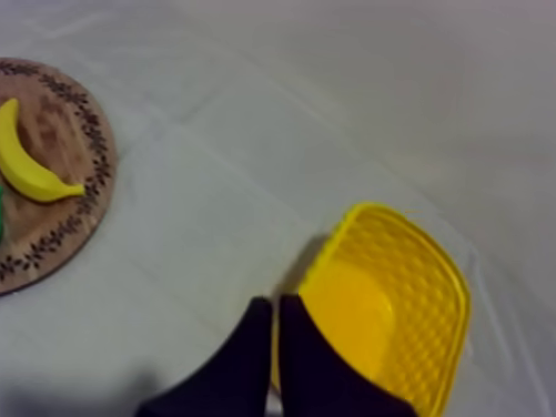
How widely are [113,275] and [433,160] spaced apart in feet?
1.511

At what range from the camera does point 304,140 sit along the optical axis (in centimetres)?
57.3

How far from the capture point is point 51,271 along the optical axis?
1.110 ft

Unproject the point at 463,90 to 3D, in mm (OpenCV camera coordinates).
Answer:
(245, -158, 521)

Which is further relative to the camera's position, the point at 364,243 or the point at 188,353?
the point at 364,243

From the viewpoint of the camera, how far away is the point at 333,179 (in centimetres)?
55.9

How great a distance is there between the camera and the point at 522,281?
25.16 inches

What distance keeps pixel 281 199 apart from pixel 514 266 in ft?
1.386

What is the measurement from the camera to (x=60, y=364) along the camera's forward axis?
313 millimetres

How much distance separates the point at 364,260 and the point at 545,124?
0.310 metres

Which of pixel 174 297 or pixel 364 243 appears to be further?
pixel 364 243

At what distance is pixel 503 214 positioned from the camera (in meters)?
0.596

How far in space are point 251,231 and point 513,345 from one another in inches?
17.02

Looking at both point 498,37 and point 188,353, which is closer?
point 188,353

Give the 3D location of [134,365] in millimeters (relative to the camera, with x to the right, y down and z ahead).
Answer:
(-125, 136, 342)

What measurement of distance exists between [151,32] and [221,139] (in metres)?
0.210

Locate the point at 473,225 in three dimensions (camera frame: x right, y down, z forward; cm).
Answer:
(30.6, 2.7, 62.9)

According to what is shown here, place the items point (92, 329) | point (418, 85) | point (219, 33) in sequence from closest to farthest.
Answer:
point (92, 329) < point (418, 85) < point (219, 33)

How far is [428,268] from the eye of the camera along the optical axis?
1.461ft

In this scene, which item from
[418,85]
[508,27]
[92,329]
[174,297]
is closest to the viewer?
[92,329]

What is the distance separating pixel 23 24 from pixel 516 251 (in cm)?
81.5

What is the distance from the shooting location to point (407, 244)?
442mm

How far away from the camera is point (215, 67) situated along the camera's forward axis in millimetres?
576
